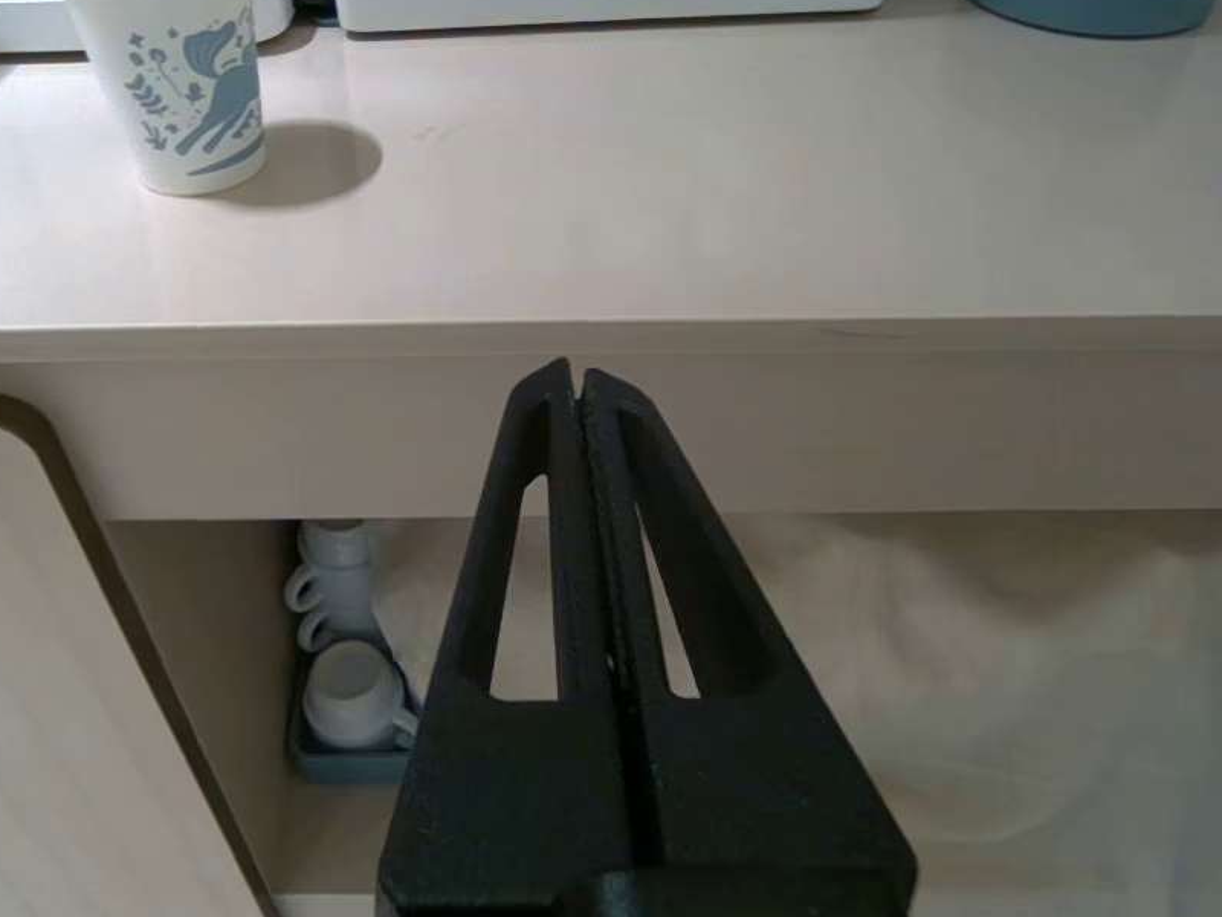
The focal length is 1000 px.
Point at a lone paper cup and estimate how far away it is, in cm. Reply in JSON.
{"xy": [171, 46], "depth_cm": 35.3}
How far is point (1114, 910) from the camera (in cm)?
66.3
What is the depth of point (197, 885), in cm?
63.5
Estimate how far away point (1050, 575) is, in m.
0.618
